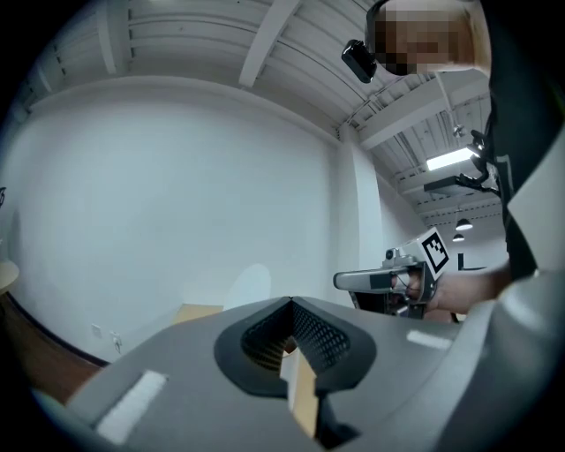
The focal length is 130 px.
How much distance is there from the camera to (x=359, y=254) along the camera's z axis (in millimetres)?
1014

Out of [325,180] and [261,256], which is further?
[325,180]

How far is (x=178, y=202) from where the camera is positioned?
71.5 cm

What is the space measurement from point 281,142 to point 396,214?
2.293m

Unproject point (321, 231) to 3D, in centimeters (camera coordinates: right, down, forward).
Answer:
(32.7, 3.6, 114.4)

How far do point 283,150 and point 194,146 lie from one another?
72.9 cm

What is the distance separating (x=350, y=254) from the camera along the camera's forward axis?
109.7 centimetres

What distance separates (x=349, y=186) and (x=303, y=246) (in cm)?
76.8

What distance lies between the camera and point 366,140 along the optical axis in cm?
124.9

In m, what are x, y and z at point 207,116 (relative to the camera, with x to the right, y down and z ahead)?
(-0.632, -0.917, 0.821)

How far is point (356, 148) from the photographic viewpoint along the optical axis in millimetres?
1237

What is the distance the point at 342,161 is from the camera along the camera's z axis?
52.06 inches

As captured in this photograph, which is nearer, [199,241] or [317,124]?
[199,241]

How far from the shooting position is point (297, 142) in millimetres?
1169

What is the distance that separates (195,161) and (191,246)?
22.98 inches

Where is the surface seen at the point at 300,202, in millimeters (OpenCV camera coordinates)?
(134, -209, 1092)

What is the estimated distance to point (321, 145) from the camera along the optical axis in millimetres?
1313

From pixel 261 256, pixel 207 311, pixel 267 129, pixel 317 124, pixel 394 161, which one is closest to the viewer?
pixel 207 311

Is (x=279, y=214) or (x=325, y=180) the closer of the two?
(x=279, y=214)

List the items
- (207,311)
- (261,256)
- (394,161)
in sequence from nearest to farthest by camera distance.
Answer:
(207,311)
(261,256)
(394,161)

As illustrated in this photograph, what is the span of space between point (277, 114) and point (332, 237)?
1349mm

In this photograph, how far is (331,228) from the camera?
3.916ft

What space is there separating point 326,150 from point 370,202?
0.739m
